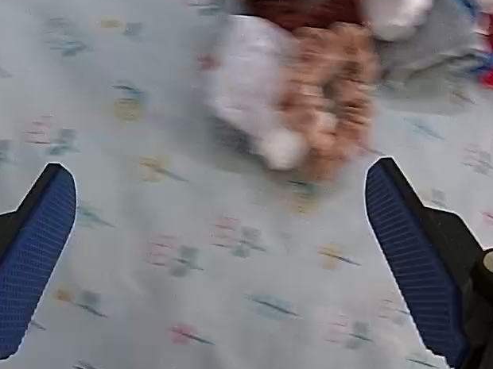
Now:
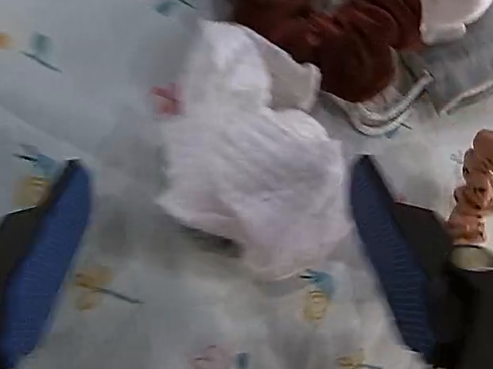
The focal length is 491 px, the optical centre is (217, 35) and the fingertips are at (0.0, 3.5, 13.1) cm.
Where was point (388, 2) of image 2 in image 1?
[342, 2]
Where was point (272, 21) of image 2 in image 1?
[272, 15]
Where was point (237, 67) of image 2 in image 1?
[254, 35]
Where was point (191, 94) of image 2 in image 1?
[222, 55]
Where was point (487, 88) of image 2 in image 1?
[427, 67]
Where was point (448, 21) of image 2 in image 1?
[388, 18]
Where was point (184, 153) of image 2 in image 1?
[214, 82]
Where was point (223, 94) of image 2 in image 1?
[244, 49]
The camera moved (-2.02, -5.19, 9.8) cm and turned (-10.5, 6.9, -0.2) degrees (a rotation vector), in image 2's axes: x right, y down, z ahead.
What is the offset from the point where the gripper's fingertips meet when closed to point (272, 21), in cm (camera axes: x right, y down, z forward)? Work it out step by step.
In image 1: (272, 15)
Lens distortion: small
Corrected for the turn = (272, 15) rotated by (10.5, -6.9, 0.2) degrees = (213, -76)
Disparity in y = -76 - 21 = -97 px
Pixels from centre = -76 - 35 = -111 px
Depth = (focal length * move down - pixels from centre * move ahead) / disparity = (491 * (-5.19) - (-111) * 9.8) / (-97) = (-2548.29 - (-1087.8)) / (-97) = -1460.49 / (-97) = 15.1 cm
Right of the camera = (x - centre x) * depth / focal length = (272 - 217) * 15.1 / 491 = 1.7 cm
Down from the camera = (y - centre y) * depth / focal length = (21 - 35) * 15.1 / 491 = -0.4 cm
From the fingertips = (right, down, depth) - fingertips = (1.7, -0.4, 15.1) - (0.0, 3.5, 13.1) = (1.7, -3.9, 2.0) cm
Between the fingers? no
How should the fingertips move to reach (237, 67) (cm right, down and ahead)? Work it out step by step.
In image 1: (254, 35)
Lens distortion: small
Corrected for the turn = (254, 35) rotated by (10.5, -6.9, 0.2) degrees = (195, -56)
Disparity in y = -56 - 67 = -123 px
Pixels from centre = -56 - 35 = -91 px
Depth = (focal length * move down - pixels from centre * move ahead) / disparity = (491 * (-5.19) - (-91) * 9.8) / (-123) = (-2548.29 - (-891.8)) / (-123) = -1656.49 / (-123) = 13.5 cm
Right of the camera = (x - centre x) * depth / focal length = (237 - 217) * 13.5 / 491 = 0.5 cm
Down from the camera = (y - centre y) * depth / focal length = (67 - 35) * 13.5 / 491 = 0.9 cm
From the fingertips = (right, down, depth) - fingertips = (0.5, 0.9, 13.5) - (0.0, 3.5, 13.1) = (0.5, -2.6, 0.4) cm
Between the fingers? no
